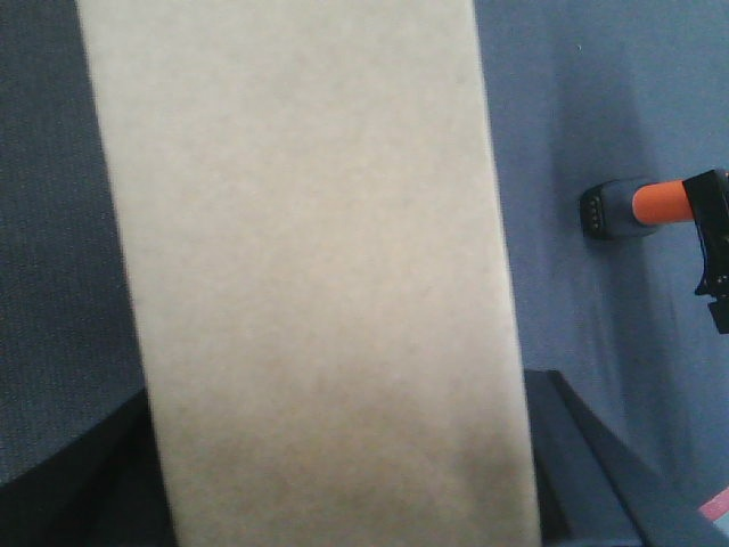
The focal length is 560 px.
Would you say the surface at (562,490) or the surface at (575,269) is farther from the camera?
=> the surface at (575,269)
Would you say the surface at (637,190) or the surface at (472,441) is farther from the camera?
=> the surface at (637,190)
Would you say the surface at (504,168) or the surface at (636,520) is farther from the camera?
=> the surface at (504,168)
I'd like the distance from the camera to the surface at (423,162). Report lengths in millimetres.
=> ~74 mm
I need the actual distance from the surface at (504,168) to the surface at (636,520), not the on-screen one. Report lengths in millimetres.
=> ~359 mm
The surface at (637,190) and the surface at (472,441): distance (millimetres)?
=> ~440 mm
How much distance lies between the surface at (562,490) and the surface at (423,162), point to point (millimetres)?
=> ~44 mm
